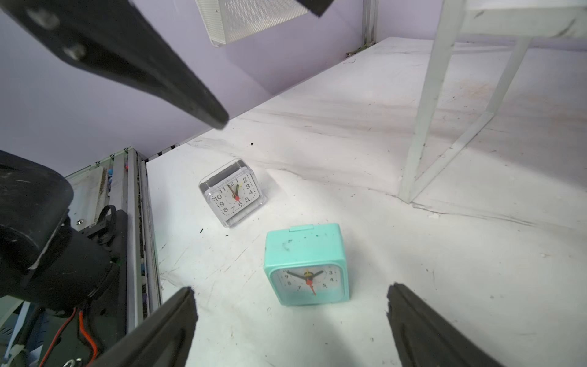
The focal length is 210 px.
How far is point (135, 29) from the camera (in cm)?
6.6
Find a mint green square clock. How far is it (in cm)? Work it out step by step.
Location: (304, 268)
Edge pixels: (263, 268), (346, 261)
Apparent span = √((346 - 263)² + (268 - 261)²) = 83 px
Actual span ≈ 5.8 cm
Distance = focal length · actual span / apparent span = 210 · 5.8 / 83 = 14.7 cm
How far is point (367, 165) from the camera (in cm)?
27.9
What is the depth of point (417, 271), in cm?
18.0
